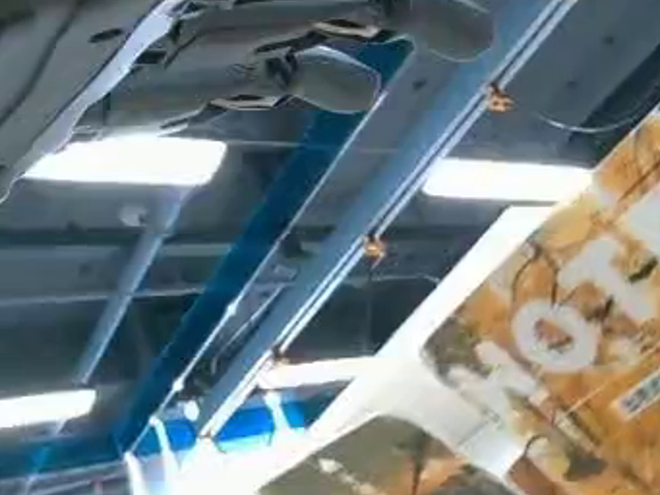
Less than 200 millimeters from the camera: is that where the surface at x=531, y=397 is?
Answer:
Yes
Checking: how far is the surface at x=391, y=387 from my camera right now, in millimeters? Number only.
Answer:
524
depth of the surface at x=624, y=439 relative to the surface at x=657, y=144, how much more
(in millimeters) Number only.
Answer:
20
Is the surface at x=500, y=362 less than 200 millimeters away from where the picture was taken?
Answer:
Yes
Between the surface at x=587, y=347 and the surface at x=391, y=387, how far is it, in millimeters? Number only.
Answer:
445
Estimate how far from the lens the surface at x=587, y=347 is. (in millimeters) Number only.
Answer:
87
